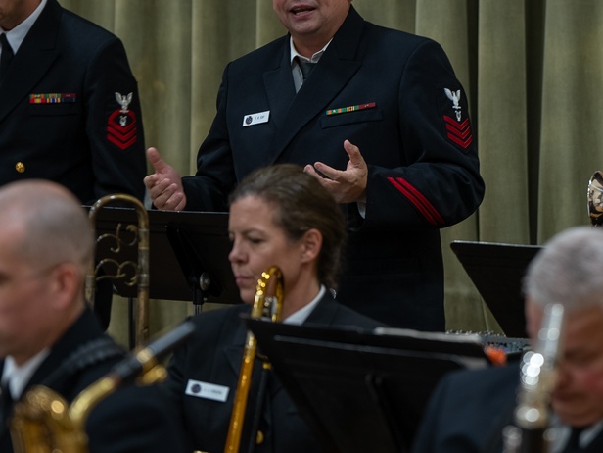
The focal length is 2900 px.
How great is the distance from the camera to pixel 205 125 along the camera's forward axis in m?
10.6

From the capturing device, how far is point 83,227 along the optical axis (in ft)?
15.5

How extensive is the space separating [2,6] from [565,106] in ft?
6.55

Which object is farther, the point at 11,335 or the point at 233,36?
the point at 233,36

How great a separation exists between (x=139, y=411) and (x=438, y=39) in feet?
17.9

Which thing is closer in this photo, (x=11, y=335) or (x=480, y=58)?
(x=11, y=335)

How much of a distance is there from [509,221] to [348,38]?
187cm

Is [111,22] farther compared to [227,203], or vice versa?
[111,22]

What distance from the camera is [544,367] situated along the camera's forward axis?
11.3 feet

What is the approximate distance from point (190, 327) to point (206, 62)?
20.8 ft

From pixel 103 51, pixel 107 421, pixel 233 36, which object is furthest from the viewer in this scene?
pixel 233 36

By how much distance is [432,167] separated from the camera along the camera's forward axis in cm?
752

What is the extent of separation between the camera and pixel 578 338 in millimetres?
4103

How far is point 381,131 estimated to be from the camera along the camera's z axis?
307 inches

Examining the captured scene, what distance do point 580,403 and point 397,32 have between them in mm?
3823

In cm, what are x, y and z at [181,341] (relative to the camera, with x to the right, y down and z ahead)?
(-17, 16, 410)

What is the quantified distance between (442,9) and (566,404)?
218 inches

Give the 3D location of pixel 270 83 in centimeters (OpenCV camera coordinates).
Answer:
(-9, -40, 816)

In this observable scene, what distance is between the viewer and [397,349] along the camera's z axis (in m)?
4.84

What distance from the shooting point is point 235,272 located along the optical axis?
21.1 feet

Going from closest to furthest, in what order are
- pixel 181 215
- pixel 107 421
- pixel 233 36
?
pixel 107 421
pixel 181 215
pixel 233 36

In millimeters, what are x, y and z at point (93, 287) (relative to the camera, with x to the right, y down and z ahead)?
(-541, 159, 7547)

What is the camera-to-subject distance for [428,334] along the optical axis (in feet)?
15.9
